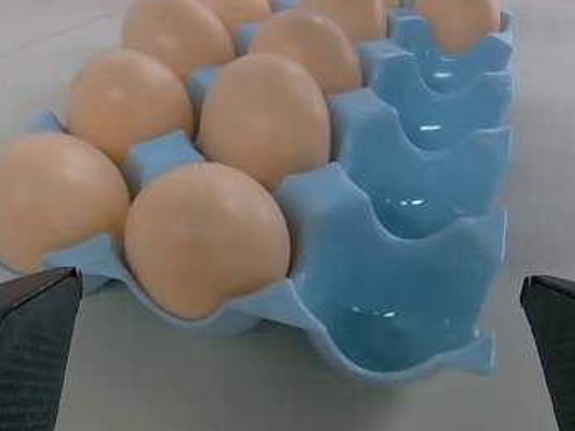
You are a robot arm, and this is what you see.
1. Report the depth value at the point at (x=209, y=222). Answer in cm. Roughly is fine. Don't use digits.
fourteen centimetres
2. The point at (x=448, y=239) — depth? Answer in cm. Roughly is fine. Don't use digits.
sixteen centimetres
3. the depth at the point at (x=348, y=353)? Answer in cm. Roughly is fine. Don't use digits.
fifteen centimetres
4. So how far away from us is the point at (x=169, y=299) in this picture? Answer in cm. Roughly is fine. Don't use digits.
fifteen centimetres
